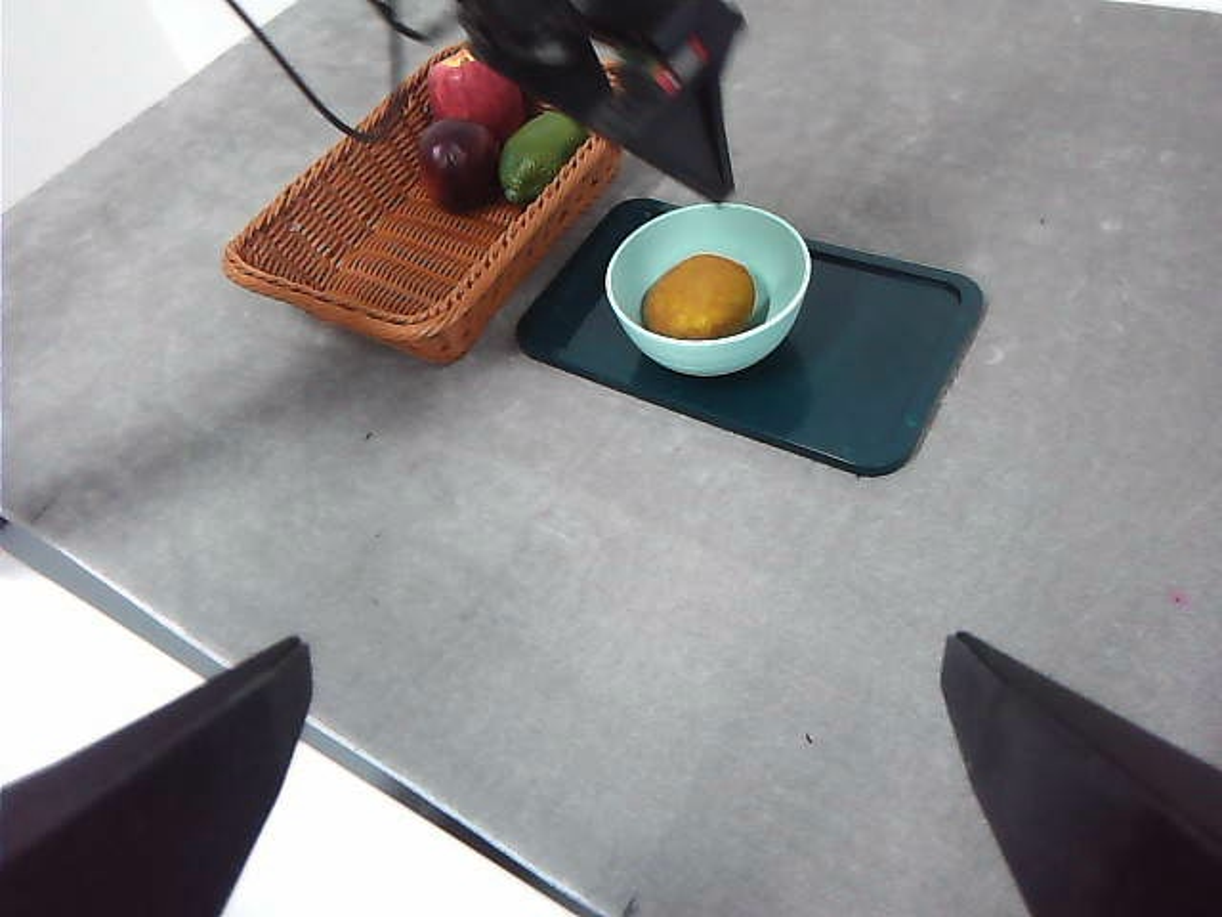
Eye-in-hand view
To centre the wicker basket at (x=382, y=249), which direction would be productive to pan, right or left?
=> left
With the camera held level facing south, which way from centre lies the wicker basket at (x=382, y=249), east or west?
=> east
